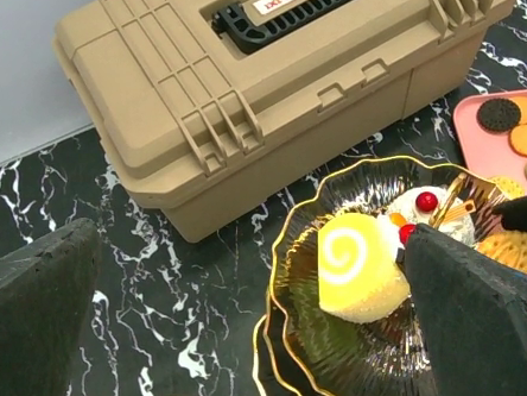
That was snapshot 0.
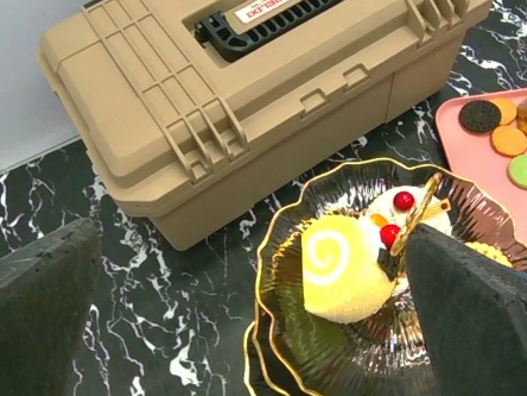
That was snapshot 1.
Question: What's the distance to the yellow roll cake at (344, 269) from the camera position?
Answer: 29.2 centimeters

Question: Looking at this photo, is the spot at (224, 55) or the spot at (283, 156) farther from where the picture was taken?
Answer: The spot at (283, 156)

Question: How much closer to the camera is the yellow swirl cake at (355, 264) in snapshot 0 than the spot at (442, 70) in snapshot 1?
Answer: 33.3 centimeters

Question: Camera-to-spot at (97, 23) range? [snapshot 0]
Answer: 48.9 centimeters

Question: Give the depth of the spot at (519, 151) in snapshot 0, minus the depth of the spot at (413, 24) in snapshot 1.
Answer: 12.7 centimeters

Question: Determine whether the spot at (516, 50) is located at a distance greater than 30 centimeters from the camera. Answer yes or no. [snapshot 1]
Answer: Yes

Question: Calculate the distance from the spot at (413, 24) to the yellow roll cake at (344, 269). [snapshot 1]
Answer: 29.4 centimeters

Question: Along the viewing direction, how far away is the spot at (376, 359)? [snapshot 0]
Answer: 30.1 centimeters

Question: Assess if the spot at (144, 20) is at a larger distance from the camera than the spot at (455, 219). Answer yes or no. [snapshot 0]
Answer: Yes

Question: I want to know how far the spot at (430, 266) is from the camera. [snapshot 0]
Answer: 13.1 centimeters

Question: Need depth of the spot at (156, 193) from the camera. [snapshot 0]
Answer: 43.5 centimeters

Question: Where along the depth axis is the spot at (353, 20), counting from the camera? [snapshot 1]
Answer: 46.2 centimeters

